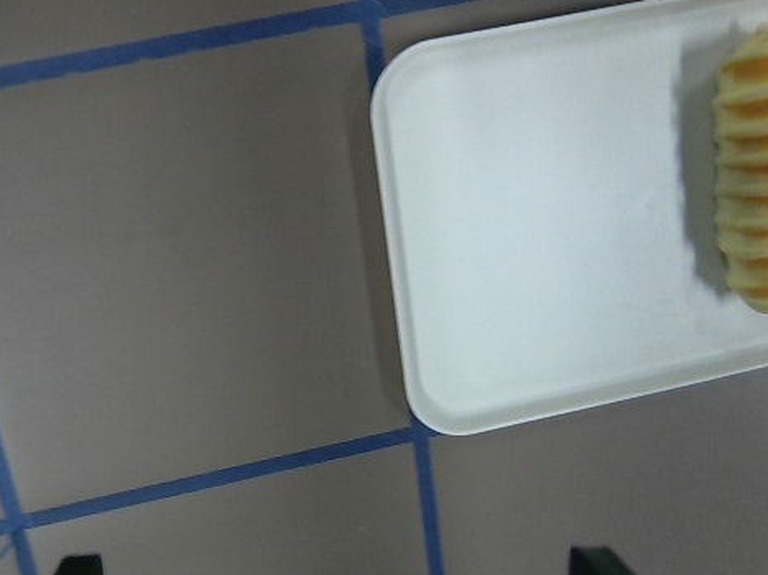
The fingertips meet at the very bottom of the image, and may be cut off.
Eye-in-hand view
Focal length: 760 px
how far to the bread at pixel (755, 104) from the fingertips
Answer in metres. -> That's about 0.362 metres.
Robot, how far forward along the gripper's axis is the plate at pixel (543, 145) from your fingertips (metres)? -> 0.264 metres forward.
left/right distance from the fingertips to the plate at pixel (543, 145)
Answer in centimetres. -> 13.3 centimetres to the right to line up with the plate at pixel (543, 145).
